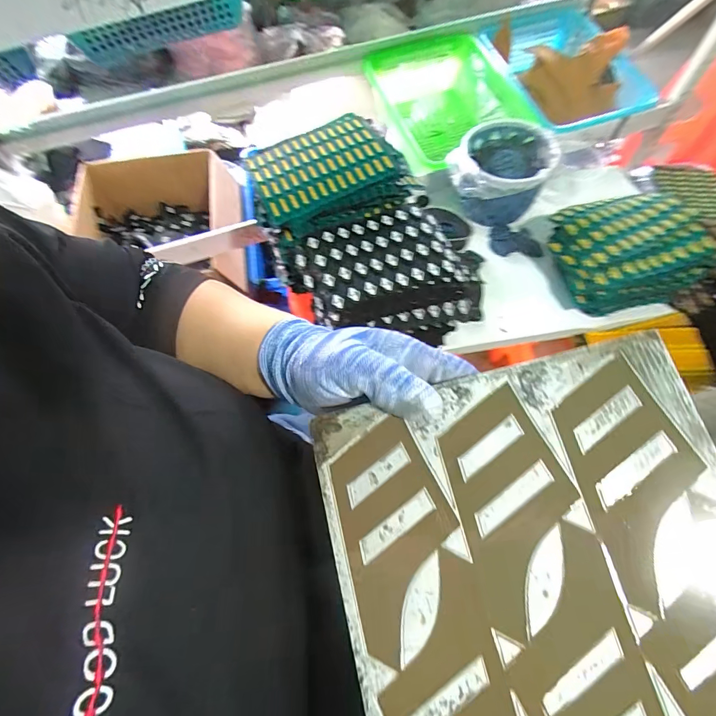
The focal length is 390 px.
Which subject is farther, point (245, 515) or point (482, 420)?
point (245, 515)

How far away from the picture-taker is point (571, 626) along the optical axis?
0.181 m

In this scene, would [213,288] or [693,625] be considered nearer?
[693,625]

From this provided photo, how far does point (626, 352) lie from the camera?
0.207m

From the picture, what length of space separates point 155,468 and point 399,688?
15.7 centimetres

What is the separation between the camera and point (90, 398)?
18.5 centimetres

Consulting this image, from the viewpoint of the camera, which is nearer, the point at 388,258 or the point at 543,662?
the point at 543,662

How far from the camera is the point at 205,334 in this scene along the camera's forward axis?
30.0cm

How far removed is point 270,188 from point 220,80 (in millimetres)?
521

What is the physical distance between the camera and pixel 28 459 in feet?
0.525

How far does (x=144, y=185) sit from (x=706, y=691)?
4.590ft

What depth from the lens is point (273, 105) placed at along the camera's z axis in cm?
161.8

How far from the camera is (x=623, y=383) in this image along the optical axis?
0.202 metres

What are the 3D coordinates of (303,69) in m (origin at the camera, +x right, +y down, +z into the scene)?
(-0.122, -0.647, 0.891)

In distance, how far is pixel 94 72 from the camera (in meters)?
2.129

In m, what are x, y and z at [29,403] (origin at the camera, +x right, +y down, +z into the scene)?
(-0.139, 0.019, 0.167)

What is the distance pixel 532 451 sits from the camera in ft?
0.661

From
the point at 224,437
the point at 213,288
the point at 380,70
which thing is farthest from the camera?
the point at 380,70

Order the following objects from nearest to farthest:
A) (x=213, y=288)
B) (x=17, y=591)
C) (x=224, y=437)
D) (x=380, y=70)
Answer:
1. (x=17, y=591)
2. (x=224, y=437)
3. (x=213, y=288)
4. (x=380, y=70)

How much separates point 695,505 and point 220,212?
1226mm

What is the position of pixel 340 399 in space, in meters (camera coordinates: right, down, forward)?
(-0.010, 0.024, 0.231)

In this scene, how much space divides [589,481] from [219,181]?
1159 mm

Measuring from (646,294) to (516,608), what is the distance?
0.677 m
